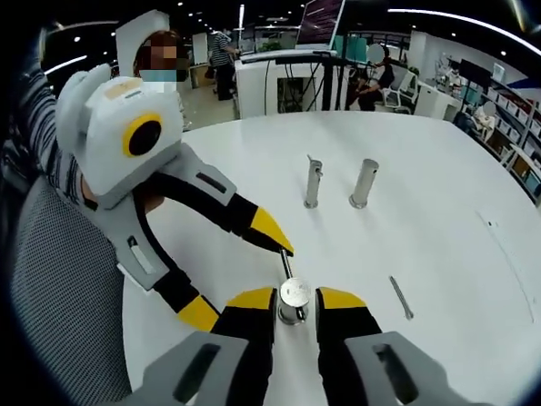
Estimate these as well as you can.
closest between the person at <384, 78> and the spot at <427, 242>: the spot at <427, 242>
point-to-point distance the spot at <269, 86>–the person at <384, 78>: 53.1 inches
nearest to cam (the spot at <190, 317>|the spot at <269, 86>): the spot at <190, 317>
estimated depth of the spot at <194, 354>: 1.8 inches
the spot at <185, 242> vs the spot at <187, 159> nearer: the spot at <187, 159>
the spot at <318, 159> depth value: 12.4 inches
the spot at <185, 242> → the spot at <427, 242> length: 12.0 inches
straight-line distance the spot at <187, 159> to the spot at <190, 317>: 4.5 inches
